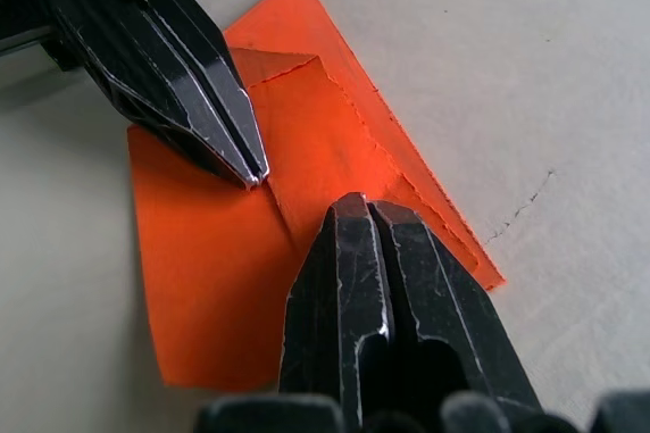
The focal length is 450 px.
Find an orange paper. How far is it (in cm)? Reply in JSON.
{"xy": [223, 246], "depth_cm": 10.1}
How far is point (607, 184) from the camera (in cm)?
11.4
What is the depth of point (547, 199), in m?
0.111
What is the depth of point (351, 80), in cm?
13.7
